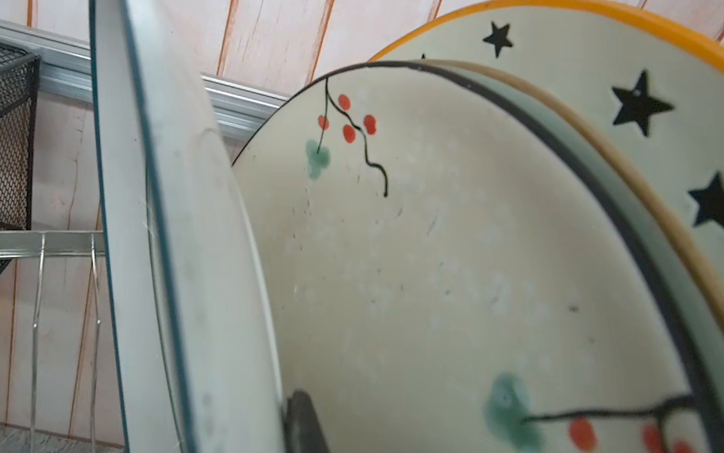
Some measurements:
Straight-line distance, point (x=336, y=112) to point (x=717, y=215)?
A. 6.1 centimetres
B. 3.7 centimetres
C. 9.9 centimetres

C. 9.9 centimetres

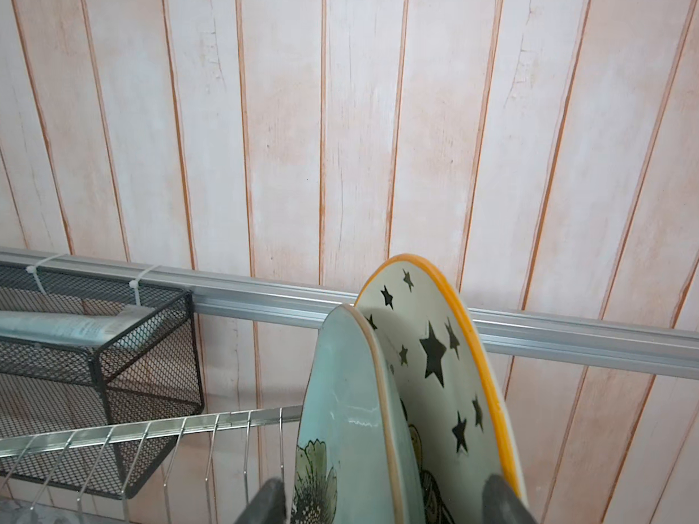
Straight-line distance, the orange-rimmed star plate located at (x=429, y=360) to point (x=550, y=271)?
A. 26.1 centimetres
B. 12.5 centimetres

A. 26.1 centimetres

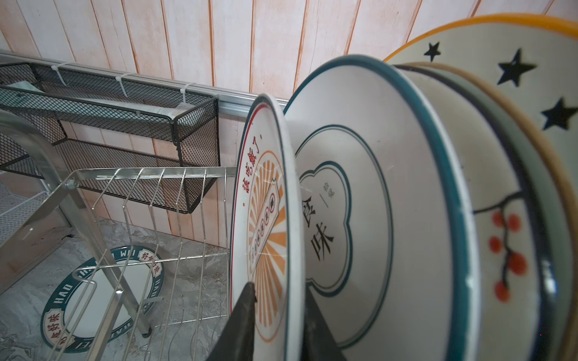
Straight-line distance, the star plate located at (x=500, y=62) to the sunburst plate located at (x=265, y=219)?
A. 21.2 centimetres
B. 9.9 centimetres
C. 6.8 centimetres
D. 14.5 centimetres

D. 14.5 centimetres

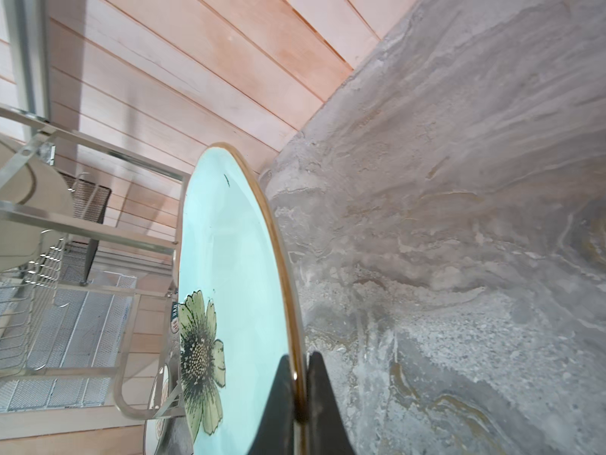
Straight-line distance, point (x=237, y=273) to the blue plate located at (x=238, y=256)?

1.1 centimetres

